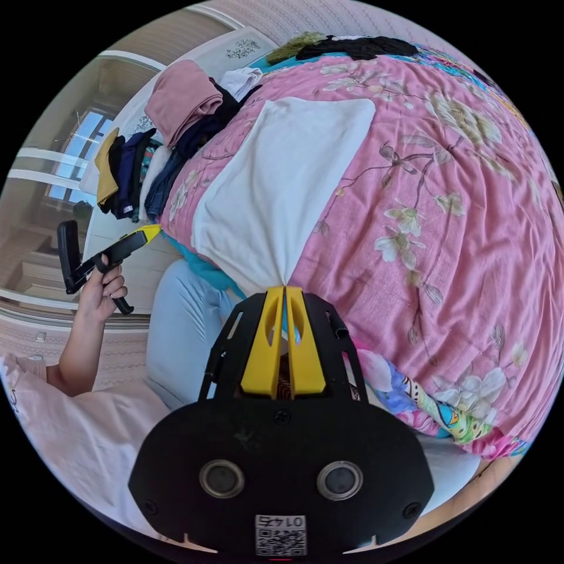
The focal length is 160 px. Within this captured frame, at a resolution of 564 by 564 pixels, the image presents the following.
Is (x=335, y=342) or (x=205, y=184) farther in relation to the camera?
(x=205, y=184)

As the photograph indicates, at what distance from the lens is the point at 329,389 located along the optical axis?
2.23 inches

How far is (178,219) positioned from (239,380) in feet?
1.52

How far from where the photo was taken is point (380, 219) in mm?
134

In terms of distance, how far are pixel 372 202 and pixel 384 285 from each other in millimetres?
84

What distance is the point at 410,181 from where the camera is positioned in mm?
117

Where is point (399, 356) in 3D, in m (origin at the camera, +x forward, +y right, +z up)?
(0.118, 0.107, -0.063)

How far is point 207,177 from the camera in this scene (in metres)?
0.32

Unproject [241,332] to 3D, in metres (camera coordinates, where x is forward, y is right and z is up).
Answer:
(0.081, -0.020, -0.023)

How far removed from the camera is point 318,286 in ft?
0.53

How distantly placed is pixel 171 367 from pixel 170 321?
9.5 centimetres

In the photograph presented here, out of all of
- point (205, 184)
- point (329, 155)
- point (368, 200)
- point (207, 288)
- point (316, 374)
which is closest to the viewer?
point (316, 374)

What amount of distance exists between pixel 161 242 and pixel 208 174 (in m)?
1.01

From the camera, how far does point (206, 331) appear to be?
32.5 centimetres

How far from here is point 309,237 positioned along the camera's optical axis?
0.560 feet

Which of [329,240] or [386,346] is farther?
[329,240]

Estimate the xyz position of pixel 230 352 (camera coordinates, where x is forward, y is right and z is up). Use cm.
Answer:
(7.1, -2.4, -3.0)

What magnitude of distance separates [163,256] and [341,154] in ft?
4.45

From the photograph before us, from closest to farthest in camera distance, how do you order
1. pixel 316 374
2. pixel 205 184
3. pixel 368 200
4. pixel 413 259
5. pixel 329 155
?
1. pixel 316 374
2. pixel 413 259
3. pixel 368 200
4. pixel 329 155
5. pixel 205 184

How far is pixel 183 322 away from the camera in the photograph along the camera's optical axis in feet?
0.99

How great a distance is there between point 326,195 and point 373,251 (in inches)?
3.24

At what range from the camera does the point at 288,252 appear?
0.584 ft
